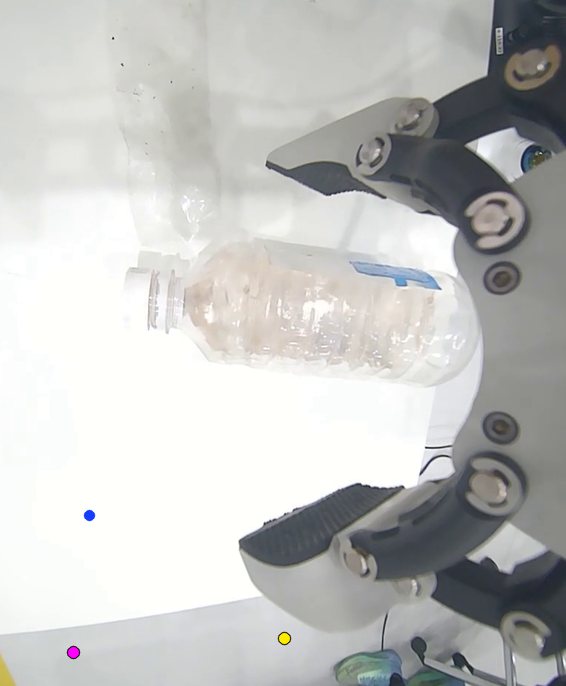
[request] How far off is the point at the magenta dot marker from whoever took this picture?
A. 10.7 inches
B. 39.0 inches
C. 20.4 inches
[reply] B
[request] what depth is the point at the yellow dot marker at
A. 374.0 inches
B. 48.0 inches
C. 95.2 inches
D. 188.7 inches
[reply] B
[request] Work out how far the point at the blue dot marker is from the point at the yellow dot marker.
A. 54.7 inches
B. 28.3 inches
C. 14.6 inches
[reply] A
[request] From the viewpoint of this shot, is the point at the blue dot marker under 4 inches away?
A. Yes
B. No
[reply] B
